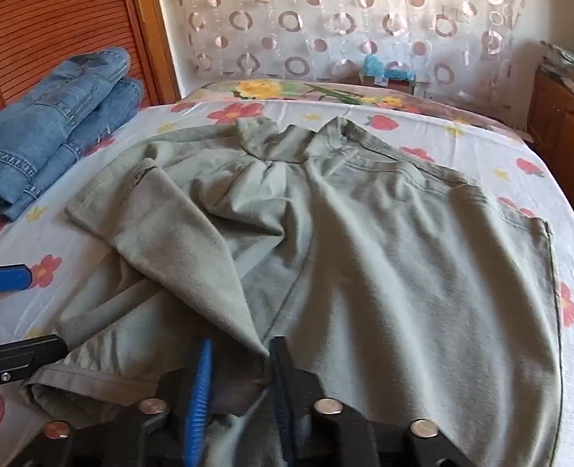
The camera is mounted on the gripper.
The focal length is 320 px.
For this image, determine the depth of the spot at 107,34. Measure in inches.
roughly 35.0 inches
Farther one, the spot at 258,6 or the spot at 234,387?
the spot at 258,6
Give me the range from the camera to the spot at 113,369. Measure in inches.
roughly 4.2 inches
I'd like the distance from the camera to the spot at 413,60. Measure in inches.
roughly 62.8 inches
